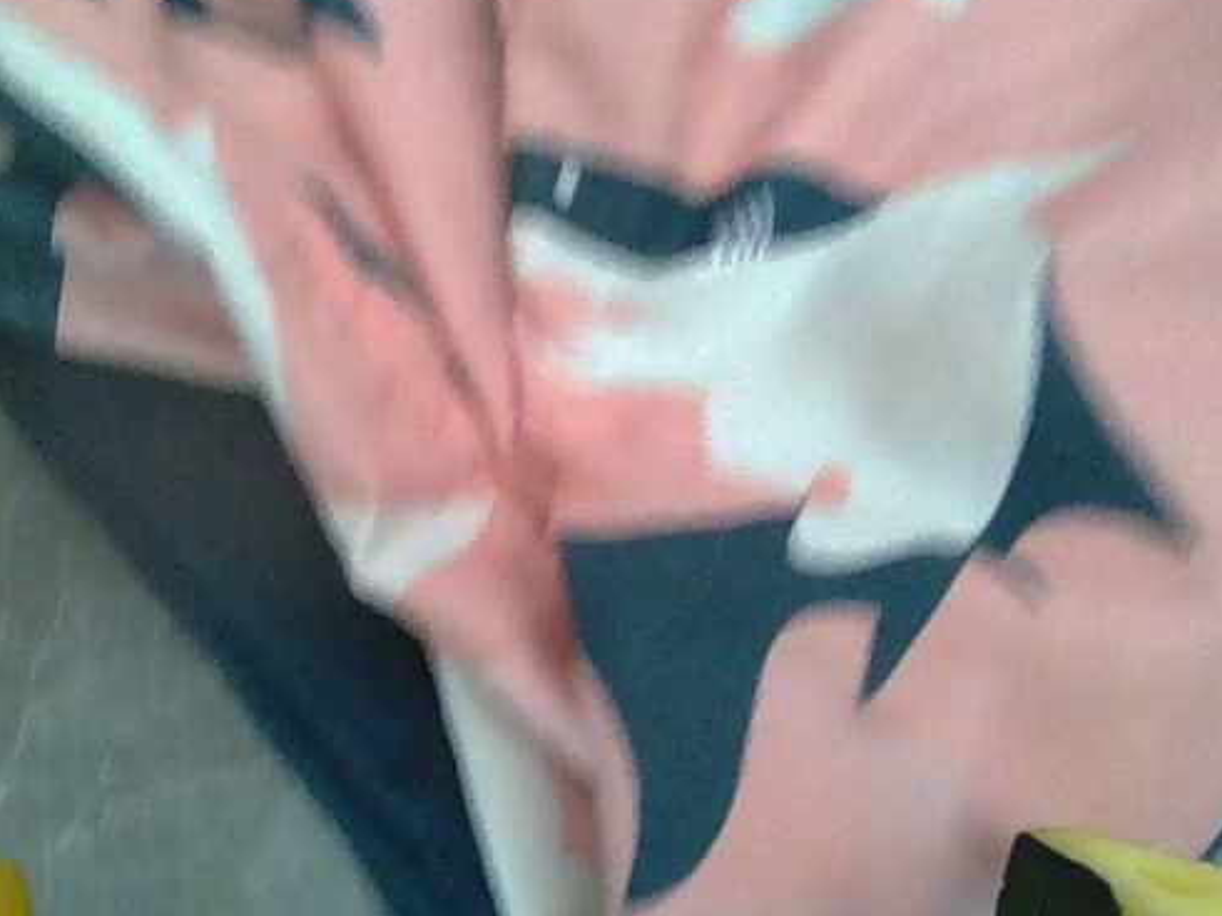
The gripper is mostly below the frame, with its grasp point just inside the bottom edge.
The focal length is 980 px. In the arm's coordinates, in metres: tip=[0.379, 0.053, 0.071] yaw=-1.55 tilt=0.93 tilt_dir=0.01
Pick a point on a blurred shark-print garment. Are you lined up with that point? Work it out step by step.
Blurred shark-print garment: at (914, 743)
Going straight down, the gripper lands at: (512, 905)
Gap right in the image ≈ 0.041 m
Gap up in the image ≈ 0.014 m
Image right, in the arm's axes = (cos(yaw), sin(yaw)) = (cos(-1.55), sin(-1.55)) = (0.021, -1.000)
Image up, in the arm's axes = (-sin(yaw), cos(yaw)) = (1.000, 0.021)
Move = gap right · image right + gap up · image up = 0.041 · (0.021, -1.000) + 0.014 · (1.000, 0.021) = (0.015, -0.041) m
New position = tip + move = (0.379, 0.053) + (0.015, -0.041) = (0.394, 0.012) m
Distance to move = √(0.015² + (-0.041)²) = 0.044 m
Lined up (within 0.02 m)? 0.044 ≥ 0.02, so no
